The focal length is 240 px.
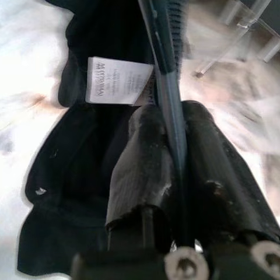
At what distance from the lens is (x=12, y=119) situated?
0.893 metres

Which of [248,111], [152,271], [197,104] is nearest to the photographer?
[152,271]

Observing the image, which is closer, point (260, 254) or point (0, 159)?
point (260, 254)

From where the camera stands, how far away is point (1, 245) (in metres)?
0.707

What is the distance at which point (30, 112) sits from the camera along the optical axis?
920 mm

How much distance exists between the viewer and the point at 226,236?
6.8 centimetres

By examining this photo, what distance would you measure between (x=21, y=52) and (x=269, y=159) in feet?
4.004

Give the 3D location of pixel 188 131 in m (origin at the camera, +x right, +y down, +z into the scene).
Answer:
(0.015, -0.003, 0.070)

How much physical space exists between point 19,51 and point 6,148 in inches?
17.87

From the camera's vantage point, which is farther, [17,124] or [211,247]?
[17,124]

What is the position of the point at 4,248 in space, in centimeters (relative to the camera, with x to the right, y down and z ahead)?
(-39.2, 31.3, 70.6)

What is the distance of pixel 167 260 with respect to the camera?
5.7cm

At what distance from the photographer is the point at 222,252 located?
59 millimetres

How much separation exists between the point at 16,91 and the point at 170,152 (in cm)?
102.8

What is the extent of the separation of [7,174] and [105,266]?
86.6 cm

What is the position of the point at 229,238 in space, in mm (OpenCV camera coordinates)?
(26, 29, 67)

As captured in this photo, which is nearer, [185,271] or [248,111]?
[185,271]

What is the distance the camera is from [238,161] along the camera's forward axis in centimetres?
6.4

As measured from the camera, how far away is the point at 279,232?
6.5 centimetres

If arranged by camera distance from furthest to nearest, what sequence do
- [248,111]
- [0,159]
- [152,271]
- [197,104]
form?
[248,111], [0,159], [197,104], [152,271]

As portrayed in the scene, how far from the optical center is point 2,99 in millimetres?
919

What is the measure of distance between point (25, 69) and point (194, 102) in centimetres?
107.4

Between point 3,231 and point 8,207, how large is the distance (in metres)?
0.070
